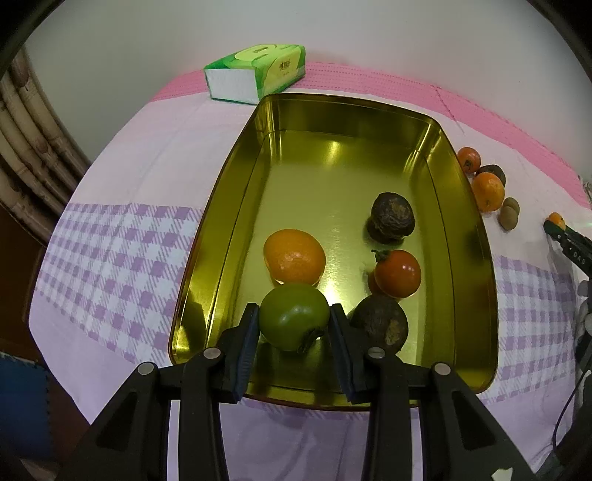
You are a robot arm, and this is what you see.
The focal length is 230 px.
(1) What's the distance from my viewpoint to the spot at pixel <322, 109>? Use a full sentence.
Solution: The scene depth at the spot at pixel <322, 109> is 19.4 cm.
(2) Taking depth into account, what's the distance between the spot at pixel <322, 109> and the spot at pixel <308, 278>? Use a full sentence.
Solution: Going straight from the spot at pixel <322, 109> to the spot at pixel <308, 278> covers 16.9 cm.
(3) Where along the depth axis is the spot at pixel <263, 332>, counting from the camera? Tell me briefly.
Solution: The depth of the spot at pixel <263, 332> is 10.9 cm.
